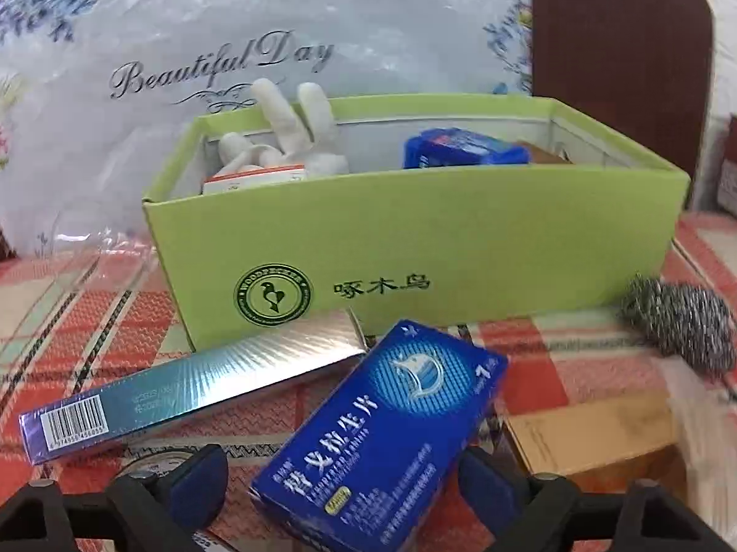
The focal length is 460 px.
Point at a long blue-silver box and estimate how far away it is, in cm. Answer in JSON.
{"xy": [264, 365], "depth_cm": 17.9}
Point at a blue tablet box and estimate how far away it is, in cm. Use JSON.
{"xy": [354, 482], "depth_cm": 14.0}
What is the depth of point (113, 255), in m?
0.32
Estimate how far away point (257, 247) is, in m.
0.19
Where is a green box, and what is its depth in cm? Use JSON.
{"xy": [470, 243], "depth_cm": 20.0}
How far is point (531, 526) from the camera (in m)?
0.08
